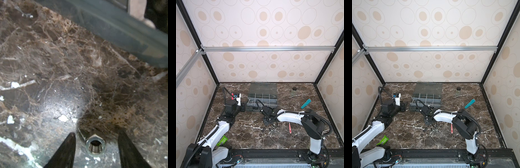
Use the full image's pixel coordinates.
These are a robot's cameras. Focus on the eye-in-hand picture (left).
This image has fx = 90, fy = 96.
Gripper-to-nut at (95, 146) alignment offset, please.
Left 0.1 cm; down 2.0 cm.
